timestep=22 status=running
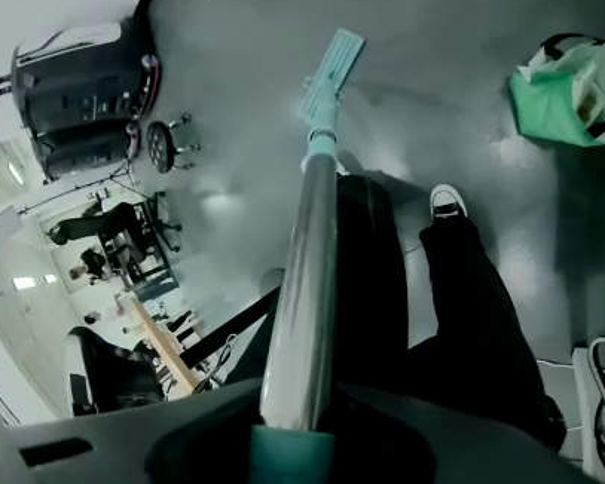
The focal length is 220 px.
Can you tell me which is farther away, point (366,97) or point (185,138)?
point (185,138)
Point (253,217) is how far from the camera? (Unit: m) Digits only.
1.27
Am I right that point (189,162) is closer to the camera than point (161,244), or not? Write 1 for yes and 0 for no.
1
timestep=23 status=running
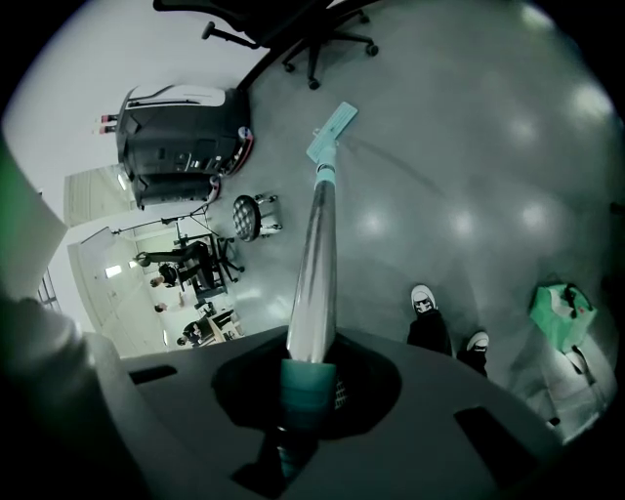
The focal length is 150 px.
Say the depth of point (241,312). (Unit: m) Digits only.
2.29
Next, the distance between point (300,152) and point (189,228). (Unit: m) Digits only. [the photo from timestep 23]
2.79
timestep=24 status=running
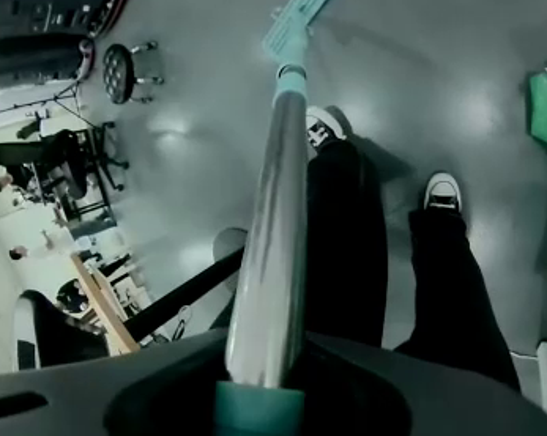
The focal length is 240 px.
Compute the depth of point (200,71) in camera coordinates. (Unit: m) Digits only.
0.97
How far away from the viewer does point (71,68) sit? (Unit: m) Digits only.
1.53
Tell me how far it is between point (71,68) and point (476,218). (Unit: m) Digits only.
2.96
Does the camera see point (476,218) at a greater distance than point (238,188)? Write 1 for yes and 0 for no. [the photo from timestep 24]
0
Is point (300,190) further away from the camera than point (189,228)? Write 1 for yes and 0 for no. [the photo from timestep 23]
0
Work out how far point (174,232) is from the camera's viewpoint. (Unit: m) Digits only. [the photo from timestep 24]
1.74
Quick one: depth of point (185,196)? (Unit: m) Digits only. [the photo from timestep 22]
1.73
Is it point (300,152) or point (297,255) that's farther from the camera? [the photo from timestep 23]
point (297,255)
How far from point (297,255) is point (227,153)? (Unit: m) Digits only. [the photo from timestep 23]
1.04
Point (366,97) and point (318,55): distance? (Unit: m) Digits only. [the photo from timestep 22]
0.25
